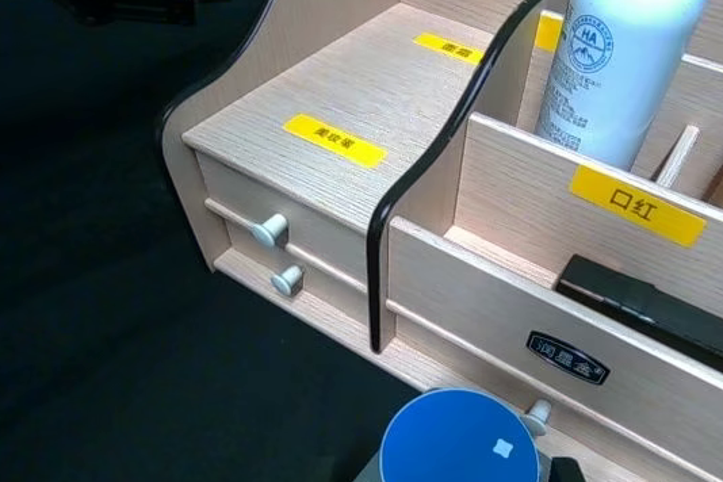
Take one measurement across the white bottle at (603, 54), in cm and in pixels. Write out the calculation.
Real span: about 4.1 cm
Opposite edges: (560, 40), (672, 78)
Span in the image = sqrt((672 - 560)^2 + (78 - 40)^2) = 118 px
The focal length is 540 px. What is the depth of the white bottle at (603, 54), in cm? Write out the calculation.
Depth = focal length * real span / span in the image = 540 * 4.1 / 118 = 18.8 cm
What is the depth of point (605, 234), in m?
0.214
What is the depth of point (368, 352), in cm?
26.0
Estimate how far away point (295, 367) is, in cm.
25.6
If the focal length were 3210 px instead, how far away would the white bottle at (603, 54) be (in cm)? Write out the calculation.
Depth = focal length * real span / span in the image = 3210 * 4.1 / 118 = 111.5 cm
